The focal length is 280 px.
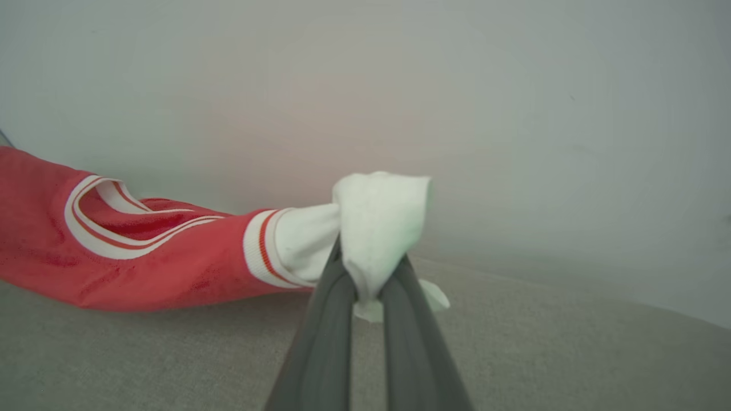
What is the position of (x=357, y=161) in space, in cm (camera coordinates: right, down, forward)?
(-1.0, -5.6, 37.4)

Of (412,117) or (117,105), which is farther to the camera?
(117,105)

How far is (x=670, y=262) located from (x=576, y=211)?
0.176 meters

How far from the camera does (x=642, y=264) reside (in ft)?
1.253

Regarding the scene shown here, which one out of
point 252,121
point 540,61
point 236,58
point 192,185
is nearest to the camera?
point 540,61

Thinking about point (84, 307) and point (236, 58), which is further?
point (236, 58)

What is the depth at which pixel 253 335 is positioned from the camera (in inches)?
7.94

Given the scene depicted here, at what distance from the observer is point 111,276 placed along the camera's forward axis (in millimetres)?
193

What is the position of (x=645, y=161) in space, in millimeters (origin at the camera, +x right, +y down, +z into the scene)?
(317, -48, 300)

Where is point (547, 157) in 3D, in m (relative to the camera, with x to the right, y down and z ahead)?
(0.213, -0.054, 0.320)

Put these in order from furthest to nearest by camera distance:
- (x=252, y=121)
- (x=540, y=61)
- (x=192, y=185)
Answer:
(x=192, y=185) → (x=252, y=121) → (x=540, y=61)

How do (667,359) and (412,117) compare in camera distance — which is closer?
(667,359)

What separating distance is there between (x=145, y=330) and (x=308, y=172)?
258 mm

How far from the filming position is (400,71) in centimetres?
29.8

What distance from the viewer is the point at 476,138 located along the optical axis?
0.325 m

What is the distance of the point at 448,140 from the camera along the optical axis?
332 millimetres

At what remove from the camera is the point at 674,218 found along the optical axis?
33.2 centimetres

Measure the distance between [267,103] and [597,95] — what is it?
0.369 meters

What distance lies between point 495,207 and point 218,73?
397 millimetres

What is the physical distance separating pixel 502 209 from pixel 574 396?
23.3 cm

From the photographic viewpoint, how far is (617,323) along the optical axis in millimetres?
231

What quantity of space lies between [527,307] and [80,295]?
0.355 meters

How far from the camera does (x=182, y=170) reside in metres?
0.450
